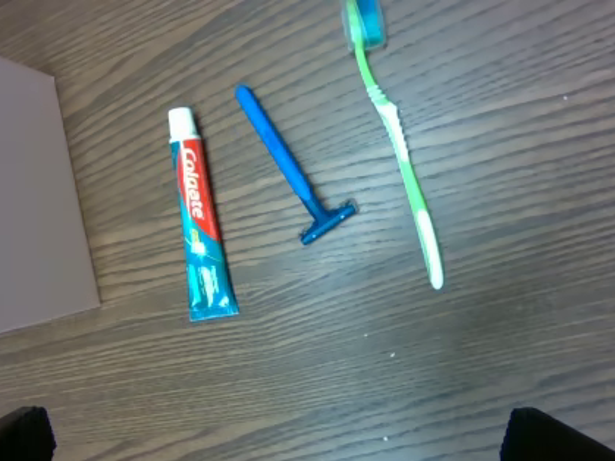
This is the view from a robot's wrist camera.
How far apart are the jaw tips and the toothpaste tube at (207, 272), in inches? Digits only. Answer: 9.5
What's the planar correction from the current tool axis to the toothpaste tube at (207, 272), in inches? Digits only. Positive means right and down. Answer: [-1.8, 2.8]
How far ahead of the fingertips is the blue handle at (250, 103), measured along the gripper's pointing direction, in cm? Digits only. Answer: 25.8
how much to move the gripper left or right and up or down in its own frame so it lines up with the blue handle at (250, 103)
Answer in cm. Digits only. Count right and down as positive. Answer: [-1.5, -3.6]
